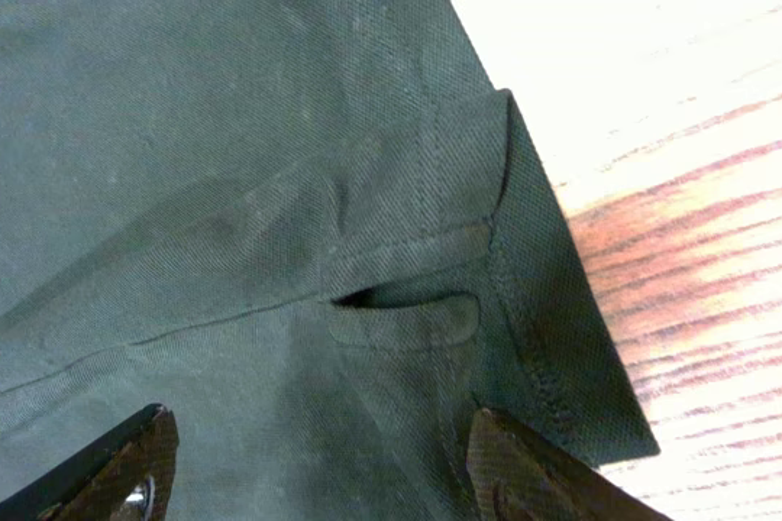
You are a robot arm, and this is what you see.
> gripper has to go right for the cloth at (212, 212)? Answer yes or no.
No
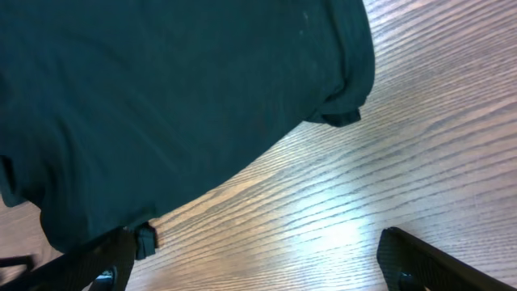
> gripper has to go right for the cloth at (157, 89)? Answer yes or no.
No
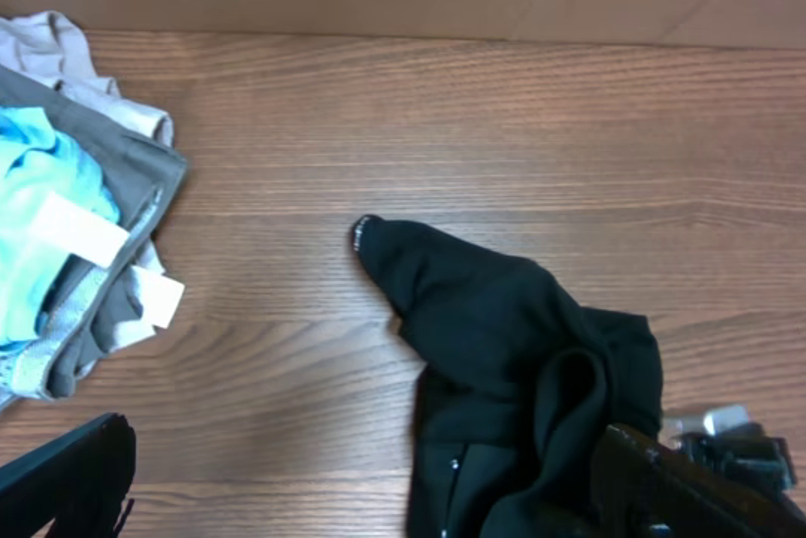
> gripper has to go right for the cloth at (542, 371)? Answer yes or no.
Yes
